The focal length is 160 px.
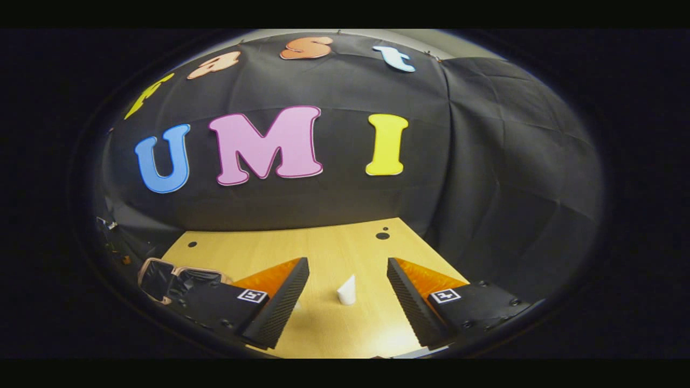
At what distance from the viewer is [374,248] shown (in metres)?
0.588

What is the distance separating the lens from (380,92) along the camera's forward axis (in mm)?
426

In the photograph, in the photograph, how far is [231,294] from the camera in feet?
0.195

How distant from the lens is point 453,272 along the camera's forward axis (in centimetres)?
41.9

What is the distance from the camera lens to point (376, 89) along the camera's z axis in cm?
41.8

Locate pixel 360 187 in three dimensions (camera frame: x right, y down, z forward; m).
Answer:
(0.060, -0.087, 0.634)

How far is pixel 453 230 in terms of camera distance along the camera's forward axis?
74.8 cm

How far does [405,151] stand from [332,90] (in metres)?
0.392

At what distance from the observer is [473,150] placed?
0.554 m

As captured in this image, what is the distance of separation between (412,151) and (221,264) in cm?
92.5

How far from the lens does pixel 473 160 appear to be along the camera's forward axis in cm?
56.9

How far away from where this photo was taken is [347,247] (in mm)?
596

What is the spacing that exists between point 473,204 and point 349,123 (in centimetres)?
71.8

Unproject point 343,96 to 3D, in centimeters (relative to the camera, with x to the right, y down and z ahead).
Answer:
(-0.8, -41.7, 41.3)

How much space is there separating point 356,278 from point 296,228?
36.1cm

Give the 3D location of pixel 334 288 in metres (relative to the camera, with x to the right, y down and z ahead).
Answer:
(-0.031, 0.265, 0.414)

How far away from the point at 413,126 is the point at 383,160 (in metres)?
0.217

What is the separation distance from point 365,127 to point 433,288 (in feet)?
1.841

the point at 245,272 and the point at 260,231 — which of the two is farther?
the point at 260,231

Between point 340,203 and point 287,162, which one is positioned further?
point 340,203
